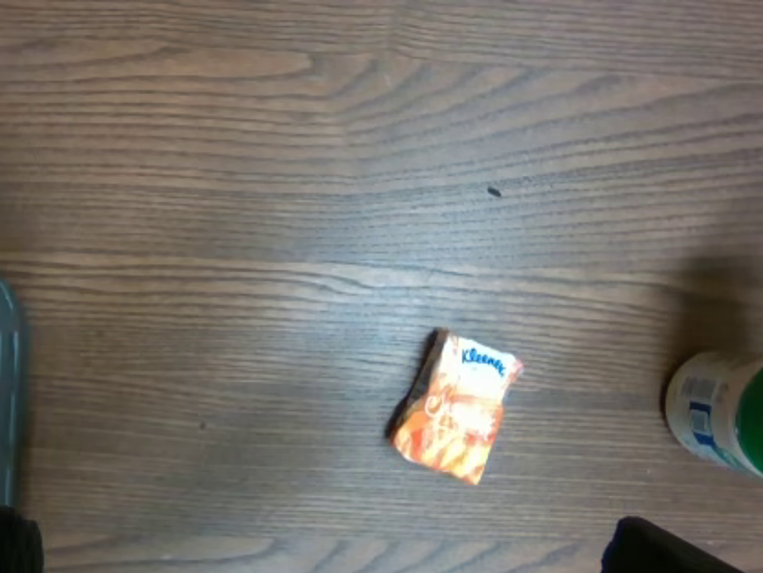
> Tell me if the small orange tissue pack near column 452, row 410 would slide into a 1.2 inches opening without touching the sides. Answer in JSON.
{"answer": false}
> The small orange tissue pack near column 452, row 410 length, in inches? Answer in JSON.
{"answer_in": 2.8}
